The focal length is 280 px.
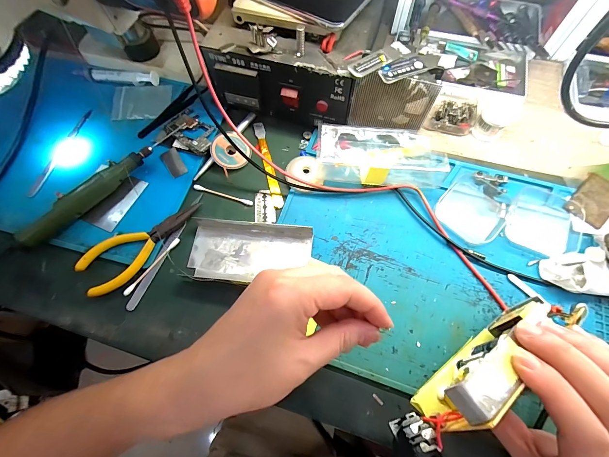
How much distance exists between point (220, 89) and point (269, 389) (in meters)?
0.311

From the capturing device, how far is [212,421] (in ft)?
0.536

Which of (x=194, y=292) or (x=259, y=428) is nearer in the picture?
(x=194, y=292)

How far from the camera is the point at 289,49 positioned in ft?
0.934

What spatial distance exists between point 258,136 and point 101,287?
22.8 centimetres

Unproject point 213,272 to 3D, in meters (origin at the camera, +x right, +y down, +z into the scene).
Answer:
(-0.091, 0.044, 0.284)

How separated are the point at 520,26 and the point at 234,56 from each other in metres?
0.402

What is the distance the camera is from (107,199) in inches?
12.26

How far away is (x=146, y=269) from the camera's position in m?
0.284

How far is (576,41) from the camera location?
0.365 meters

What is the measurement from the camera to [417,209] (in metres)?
0.304

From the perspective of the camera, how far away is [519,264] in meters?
0.278

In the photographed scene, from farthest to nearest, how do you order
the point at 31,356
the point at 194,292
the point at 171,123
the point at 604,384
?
the point at 31,356 → the point at 171,123 → the point at 194,292 → the point at 604,384

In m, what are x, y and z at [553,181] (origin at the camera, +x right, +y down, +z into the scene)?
(0.274, -0.052, 0.313)

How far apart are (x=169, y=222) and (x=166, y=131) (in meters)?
0.124

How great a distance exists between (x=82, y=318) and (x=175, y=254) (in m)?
0.097

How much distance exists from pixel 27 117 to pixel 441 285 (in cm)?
52.2

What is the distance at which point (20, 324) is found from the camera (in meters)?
0.895

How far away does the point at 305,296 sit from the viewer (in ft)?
0.544

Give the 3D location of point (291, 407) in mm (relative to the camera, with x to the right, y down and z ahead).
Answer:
(-11, 154, 245)

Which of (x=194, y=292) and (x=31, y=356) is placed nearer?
(x=194, y=292)

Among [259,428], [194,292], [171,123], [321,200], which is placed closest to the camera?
[194,292]

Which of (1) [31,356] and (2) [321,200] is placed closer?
(2) [321,200]
